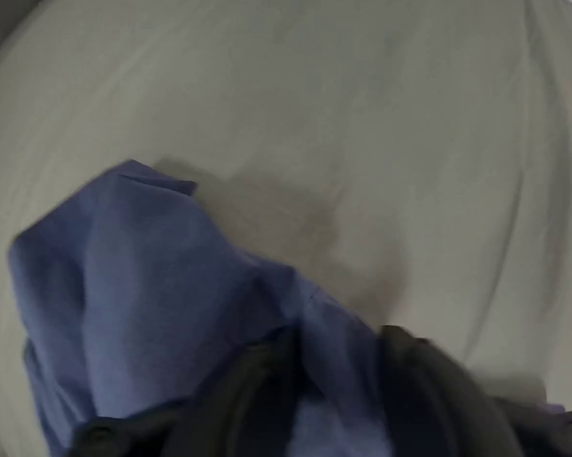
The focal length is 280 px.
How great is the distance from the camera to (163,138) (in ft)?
0.440

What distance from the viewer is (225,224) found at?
11.8 cm

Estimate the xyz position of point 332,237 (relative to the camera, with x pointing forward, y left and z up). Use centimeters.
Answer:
(11.2, -1.9, -0.4)

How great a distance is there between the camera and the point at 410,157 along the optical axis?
11.7 cm

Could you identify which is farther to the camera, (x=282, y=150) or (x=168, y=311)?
(x=282, y=150)

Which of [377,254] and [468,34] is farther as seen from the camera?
[468,34]

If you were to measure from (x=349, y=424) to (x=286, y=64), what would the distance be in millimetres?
176

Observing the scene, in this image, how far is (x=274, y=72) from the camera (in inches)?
5.43

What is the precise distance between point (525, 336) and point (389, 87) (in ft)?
0.480

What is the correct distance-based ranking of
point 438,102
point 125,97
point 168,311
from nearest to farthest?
point 168,311, point 438,102, point 125,97

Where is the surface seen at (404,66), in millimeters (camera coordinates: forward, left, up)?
(133, -66, 96)

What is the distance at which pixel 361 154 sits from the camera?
120 mm

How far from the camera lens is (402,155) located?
0.118 meters

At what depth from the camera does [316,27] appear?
14.7cm

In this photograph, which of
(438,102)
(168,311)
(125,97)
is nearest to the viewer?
(168,311)

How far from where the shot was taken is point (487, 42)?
0.448 ft

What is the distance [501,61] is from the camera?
0.428 feet

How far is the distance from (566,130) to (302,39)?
0.634ft

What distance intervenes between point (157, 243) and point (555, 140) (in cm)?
23.0

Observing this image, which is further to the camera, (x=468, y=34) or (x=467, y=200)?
(x=468, y=34)

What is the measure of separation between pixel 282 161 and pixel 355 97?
0.053m

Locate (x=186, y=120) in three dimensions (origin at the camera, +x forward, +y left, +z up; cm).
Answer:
(13.5, 5.5, 5.6)
